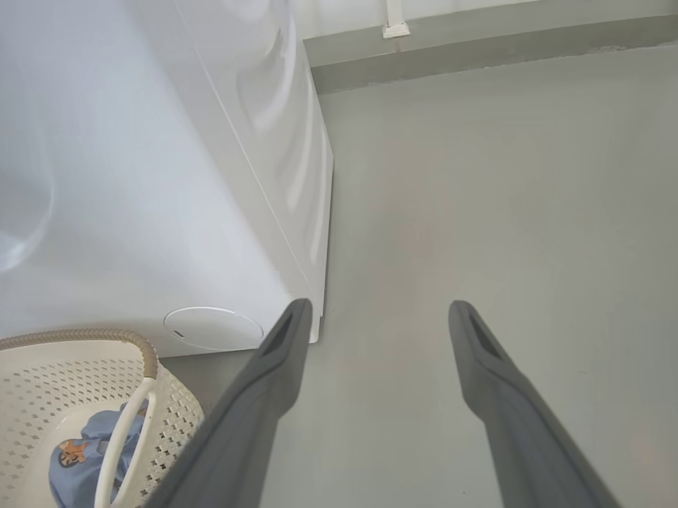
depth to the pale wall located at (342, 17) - 105.0 cm
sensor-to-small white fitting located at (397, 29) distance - 98.4 cm
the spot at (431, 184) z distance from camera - 64.3 cm
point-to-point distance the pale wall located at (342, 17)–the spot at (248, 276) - 100.6 cm
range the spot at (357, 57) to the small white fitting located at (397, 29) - 16.5 cm
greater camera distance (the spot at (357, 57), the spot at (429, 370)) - The spot at (357, 57)
